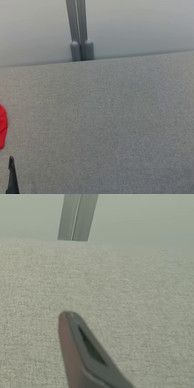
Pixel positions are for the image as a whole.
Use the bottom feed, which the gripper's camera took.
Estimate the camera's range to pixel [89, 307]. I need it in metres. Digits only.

0.323

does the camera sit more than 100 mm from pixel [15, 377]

yes

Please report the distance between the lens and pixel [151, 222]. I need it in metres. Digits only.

0.829

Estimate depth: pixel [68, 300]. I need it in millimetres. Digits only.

325

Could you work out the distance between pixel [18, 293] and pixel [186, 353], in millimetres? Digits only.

152

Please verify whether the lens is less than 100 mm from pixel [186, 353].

no

